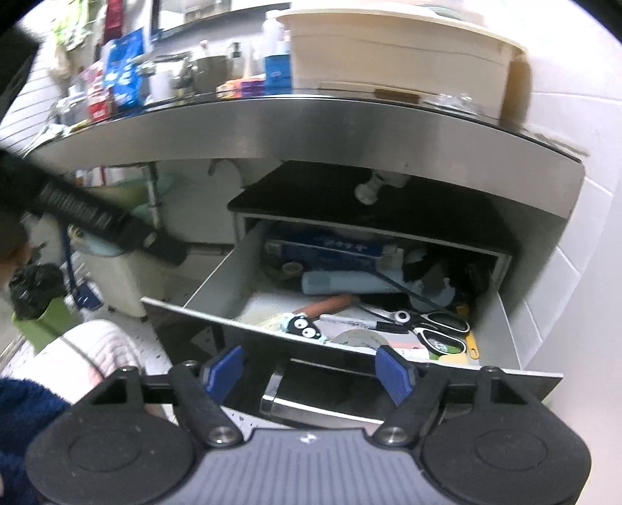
**Straight-line distance, the surface at (132, 393) to the surface at (493, 262)? Answer in cm.**
About 51.0 centimetres

**Give the depth of the cream tub at (397, 51) relative to the camera. Answer in cm.**
About 35.3 centimetres

**How far off is the surface at (367, 239) from whoever took this picture? Answer in cm.**
About 48.1 centimetres

**What's the depth of the black cartoon-face card at (303, 326) in this frame? Answer in cm.**
About 39.3 centimetres

**Checking: how far is the steel counter at (350, 121) from my camera right now? Answer in cm.**
About 26.3 centimetres

